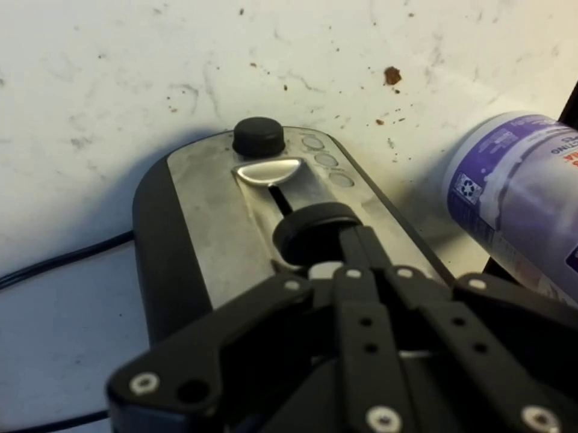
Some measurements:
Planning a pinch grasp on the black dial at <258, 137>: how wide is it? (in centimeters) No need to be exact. The black dial at <258, 137>: about 3 cm.
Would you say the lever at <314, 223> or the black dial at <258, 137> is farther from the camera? The black dial is further away.
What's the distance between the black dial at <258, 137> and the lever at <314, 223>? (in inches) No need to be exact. The distance is about 3 in.
